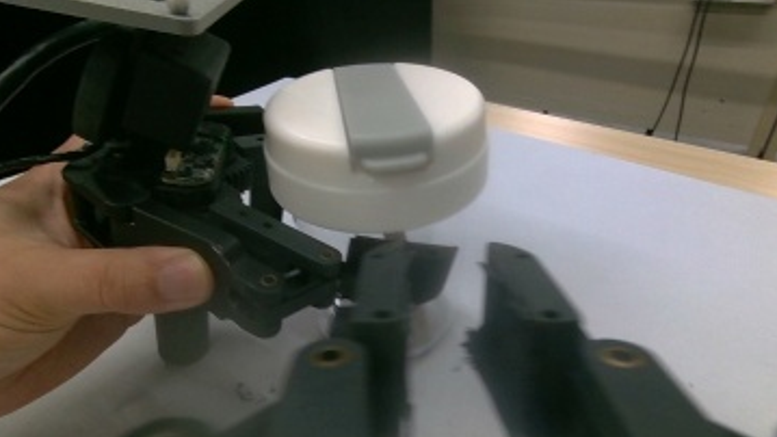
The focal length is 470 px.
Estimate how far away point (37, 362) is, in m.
0.161
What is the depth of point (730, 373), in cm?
20.2
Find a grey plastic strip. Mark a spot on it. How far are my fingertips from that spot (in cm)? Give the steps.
Where the fingertips would meet: pixel (441, 280), depth ≈ 11.2 cm
Grey plastic strip: pixel (386, 128), depth ≈ 14.0 cm
Forward = object depth - fingertip depth = 14.0 - 11.2 = 2.8 cm
Right of the fingertips ≈ -1.4 cm
Down from the fingertips ≈ -4.3 cm
Total distance = √(forward² + right² + down²) = √(2.8² + (-1.4)² + (-4.3)²) = 5.3 cm
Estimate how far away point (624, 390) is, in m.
0.060
